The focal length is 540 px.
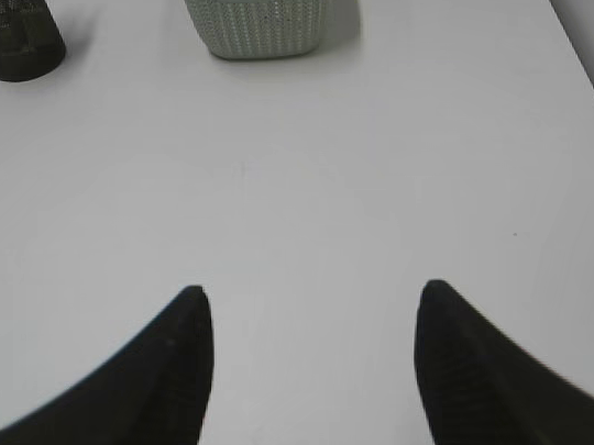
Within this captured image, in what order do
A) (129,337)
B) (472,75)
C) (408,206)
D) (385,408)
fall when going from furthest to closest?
(472,75) > (408,206) > (129,337) > (385,408)

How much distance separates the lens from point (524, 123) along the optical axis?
467 millimetres

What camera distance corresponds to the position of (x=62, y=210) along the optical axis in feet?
1.438

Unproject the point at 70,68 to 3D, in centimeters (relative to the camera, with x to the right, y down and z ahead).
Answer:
(-22.2, -15.2, 54.4)

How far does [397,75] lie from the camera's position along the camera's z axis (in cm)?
51.4

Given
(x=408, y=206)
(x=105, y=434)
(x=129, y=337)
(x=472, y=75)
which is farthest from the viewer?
(x=472, y=75)

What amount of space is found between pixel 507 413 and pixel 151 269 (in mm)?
355

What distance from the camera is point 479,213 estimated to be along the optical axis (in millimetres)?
412

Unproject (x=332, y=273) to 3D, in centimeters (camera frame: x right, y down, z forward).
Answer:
(2.6, 3.6, 38.9)

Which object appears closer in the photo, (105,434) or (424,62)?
(105,434)

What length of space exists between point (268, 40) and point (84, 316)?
298mm

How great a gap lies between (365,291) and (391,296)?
0.058 feet

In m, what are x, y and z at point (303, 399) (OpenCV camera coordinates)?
(0.004, 0.109, 0.337)

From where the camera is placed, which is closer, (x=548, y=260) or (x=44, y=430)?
(x=44, y=430)

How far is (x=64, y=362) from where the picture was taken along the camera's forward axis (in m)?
0.363

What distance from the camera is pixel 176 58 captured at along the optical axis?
1.793 feet

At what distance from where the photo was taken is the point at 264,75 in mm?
525

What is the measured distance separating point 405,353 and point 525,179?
184 millimetres

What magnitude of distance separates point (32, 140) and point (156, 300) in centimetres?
21.2

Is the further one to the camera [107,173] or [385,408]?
[107,173]

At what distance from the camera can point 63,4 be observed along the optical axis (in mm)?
611

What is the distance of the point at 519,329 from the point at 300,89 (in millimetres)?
289

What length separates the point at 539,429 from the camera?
6.7 cm
